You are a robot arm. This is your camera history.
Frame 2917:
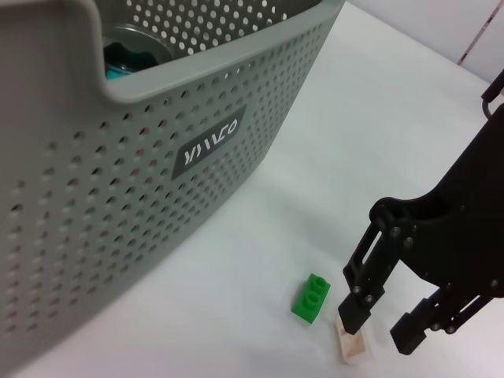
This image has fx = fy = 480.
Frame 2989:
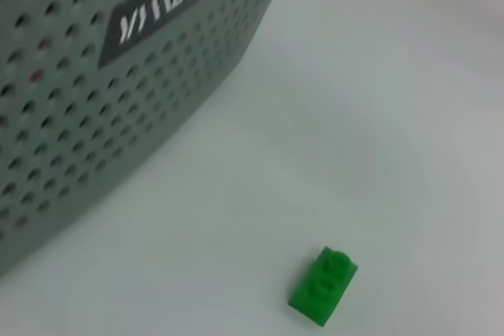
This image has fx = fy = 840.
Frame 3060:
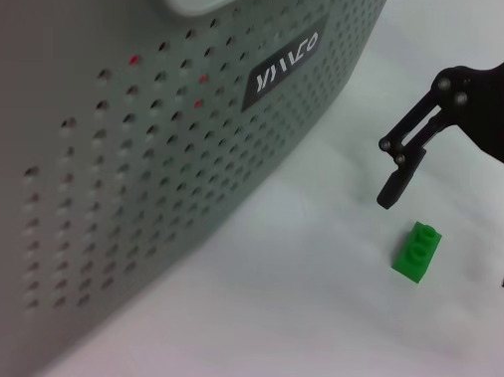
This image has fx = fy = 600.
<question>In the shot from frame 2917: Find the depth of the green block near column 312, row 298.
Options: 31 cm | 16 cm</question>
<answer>31 cm</answer>
